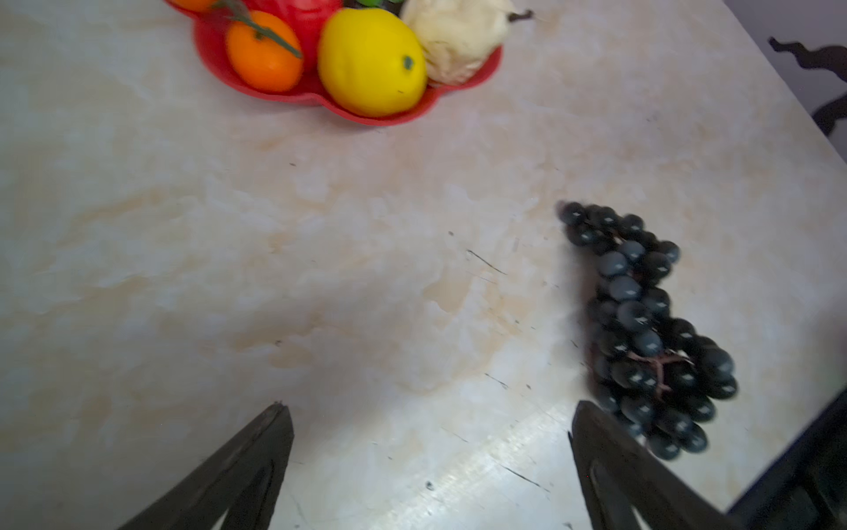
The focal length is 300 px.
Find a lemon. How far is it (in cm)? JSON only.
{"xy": [372, 67], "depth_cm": 17.8}
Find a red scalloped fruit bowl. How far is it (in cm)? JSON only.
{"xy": [210, 23], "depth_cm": 18.9}
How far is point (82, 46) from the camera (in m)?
0.212
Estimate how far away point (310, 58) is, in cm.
21.6
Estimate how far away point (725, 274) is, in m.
0.283
